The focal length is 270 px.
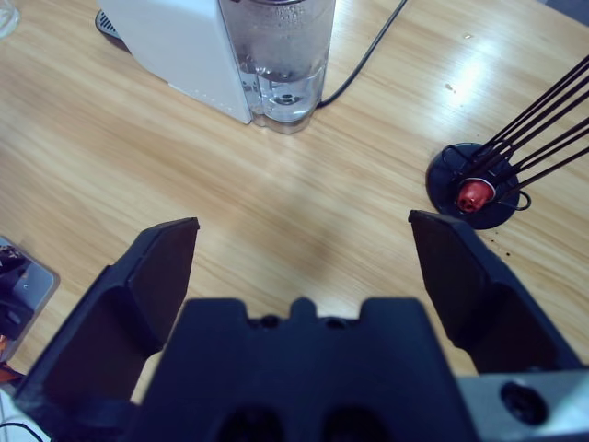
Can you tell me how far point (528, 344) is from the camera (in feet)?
0.209

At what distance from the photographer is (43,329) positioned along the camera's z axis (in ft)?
0.960

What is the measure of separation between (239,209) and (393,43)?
12.58 inches

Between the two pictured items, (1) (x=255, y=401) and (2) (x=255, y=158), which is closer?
(1) (x=255, y=401)

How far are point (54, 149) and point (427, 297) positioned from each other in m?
0.493

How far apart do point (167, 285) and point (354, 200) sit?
270mm

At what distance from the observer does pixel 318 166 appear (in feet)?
1.125

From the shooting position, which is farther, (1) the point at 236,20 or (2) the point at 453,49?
(2) the point at 453,49

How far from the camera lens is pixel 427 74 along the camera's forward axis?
0.374 m

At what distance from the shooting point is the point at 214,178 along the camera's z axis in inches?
13.28

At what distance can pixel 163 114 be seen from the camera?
35.6cm

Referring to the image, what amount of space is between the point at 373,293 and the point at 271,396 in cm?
28.0

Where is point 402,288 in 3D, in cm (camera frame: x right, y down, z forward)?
(11.4, 6.2, 31.0)

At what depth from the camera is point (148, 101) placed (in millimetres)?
360

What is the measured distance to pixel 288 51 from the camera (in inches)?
8.96

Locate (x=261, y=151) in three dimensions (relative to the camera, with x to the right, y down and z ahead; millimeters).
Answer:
(-51, -104, 346)

